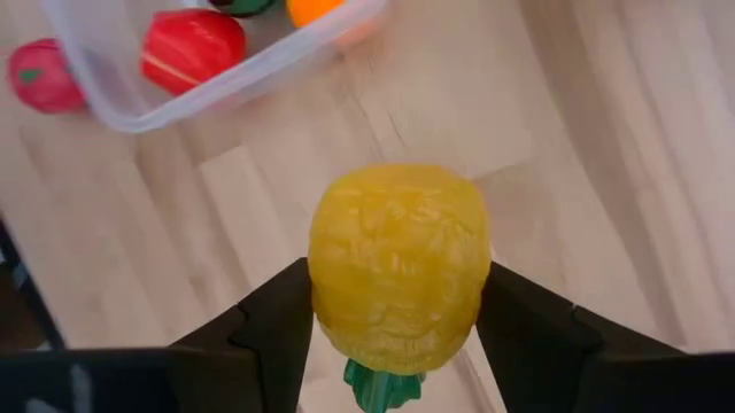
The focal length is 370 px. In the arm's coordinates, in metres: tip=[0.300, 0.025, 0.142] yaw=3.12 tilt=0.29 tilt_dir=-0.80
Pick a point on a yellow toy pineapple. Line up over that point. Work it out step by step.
Yellow toy pineapple: pixel (399, 270)
Spot straight below the gripper: (399, 273)
Offset right in the image ≈ 0.002 m
Offset up in the image ≈ 0.009 m
Image right, in the arm's axes = (cos(yaw), sin(yaw)) = (cos(3.12), sin(3.12)) = (-1.000, 0.022)
Image up, in the arm's axes = (-sin(yaw), cos(yaw)) = (-0.022, -1.000)
Move = offset right · image right + offset up · image up = 0.002 · (-1.000, 0.022) + 0.009 · (-0.022, -1.000) = (-0.002, -0.009) m
Target = tip + move = (0.300, 0.025) + (-0.002, -0.009) = (0.298, 0.016) m
Length of the move = √((-0.002)² + (-0.009)²) = 0.009 m
Lined up to begin with (within 0.02 m)? 0.009 < 0.02, so yes
